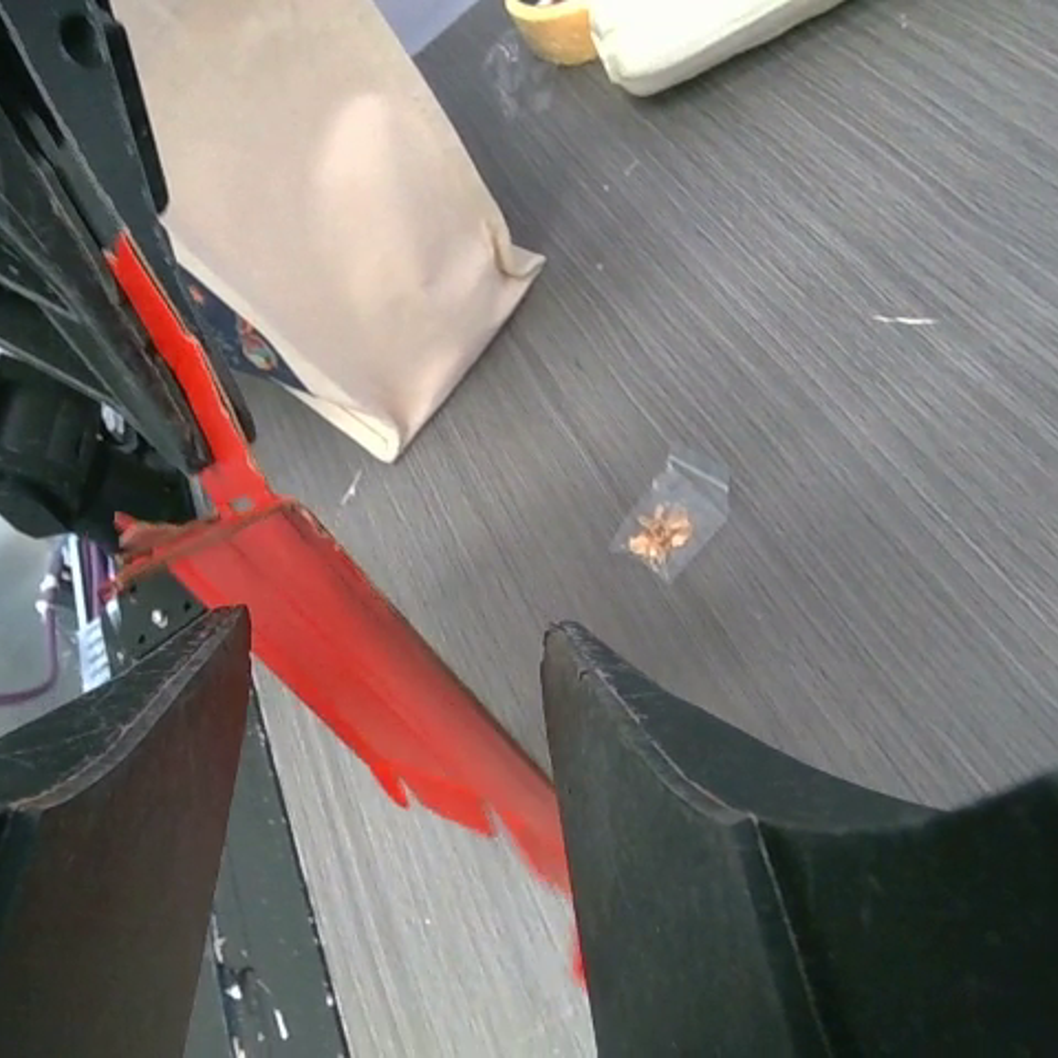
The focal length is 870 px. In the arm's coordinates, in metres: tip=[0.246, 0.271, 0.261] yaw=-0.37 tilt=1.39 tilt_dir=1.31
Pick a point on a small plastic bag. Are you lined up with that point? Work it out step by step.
Small plastic bag: at (682, 512)
Where the gripper would land if it went straight down: (713, 828)
Error right in the image ≈ 0.007 m, after correcting for the viewing angle (in raw pixels, the point is left of the landing spot)
Error up in the image ≈ 0.138 m
Image right, in the arm's axes = (cos(yaw), sin(yaw)) = (cos(-0.37), sin(-0.37)) = (0.932, -0.362)
Image up, in the arm's axes = (-sin(yaw), cos(yaw)) = (0.362, 0.932)
Move = error right · image right + error up · image up = 0.007 · (0.932, -0.362) + 0.138 · (0.362, 0.932) = (0.056, 0.126) m
New position = tip + move = (0.246, 0.271) + (0.056, 0.126) = (0.302, 0.397) m
Distance to move = √(0.056² + 0.126²) = 0.138 m
Lined up (within 0.02 m)? 0.138 ≥ 0.02, so no
